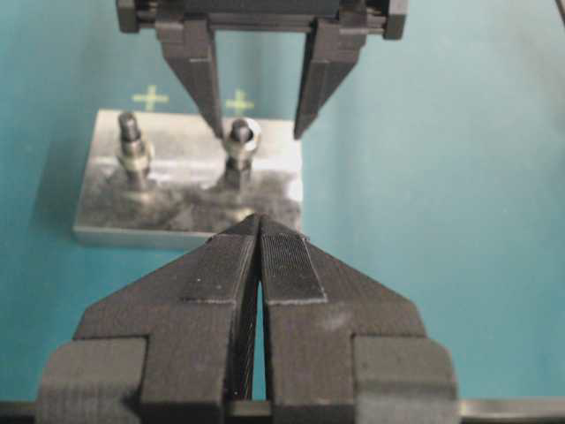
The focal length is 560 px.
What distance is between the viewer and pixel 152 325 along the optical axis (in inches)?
3.39

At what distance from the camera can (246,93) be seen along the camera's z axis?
46.1 cm

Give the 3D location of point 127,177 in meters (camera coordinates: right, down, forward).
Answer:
(-0.099, -0.021, 0.384)

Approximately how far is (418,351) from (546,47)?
0.53 meters

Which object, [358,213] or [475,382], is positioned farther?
[358,213]

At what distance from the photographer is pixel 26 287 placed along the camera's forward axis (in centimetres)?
36.2

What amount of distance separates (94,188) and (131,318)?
307 millimetres

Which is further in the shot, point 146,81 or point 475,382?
point 146,81

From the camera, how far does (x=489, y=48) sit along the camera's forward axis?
0.51 meters

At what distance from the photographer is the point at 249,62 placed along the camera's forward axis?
0.48 metres

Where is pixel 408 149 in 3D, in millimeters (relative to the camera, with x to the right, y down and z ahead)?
(108, -47, 445)

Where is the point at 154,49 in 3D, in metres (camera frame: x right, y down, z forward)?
(-0.101, -0.135, 0.479)

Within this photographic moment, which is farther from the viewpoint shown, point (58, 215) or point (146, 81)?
point (146, 81)

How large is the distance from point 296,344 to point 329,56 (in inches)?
8.39

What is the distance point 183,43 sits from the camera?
0.27 meters

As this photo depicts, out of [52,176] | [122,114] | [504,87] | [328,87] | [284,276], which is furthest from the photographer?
[504,87]

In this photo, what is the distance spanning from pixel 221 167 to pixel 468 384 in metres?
0.22

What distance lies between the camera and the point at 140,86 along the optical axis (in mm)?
457

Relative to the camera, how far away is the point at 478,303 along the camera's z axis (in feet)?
1.25

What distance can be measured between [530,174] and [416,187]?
0.10 metres

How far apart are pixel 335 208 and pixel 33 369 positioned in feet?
0.74

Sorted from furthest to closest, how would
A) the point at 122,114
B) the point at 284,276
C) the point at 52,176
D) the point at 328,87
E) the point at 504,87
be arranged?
the point at 504,87 → the point at 52,176 → the point at 122,114 → the point at 328,87 → the point at 284,276

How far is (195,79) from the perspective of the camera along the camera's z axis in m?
0.29
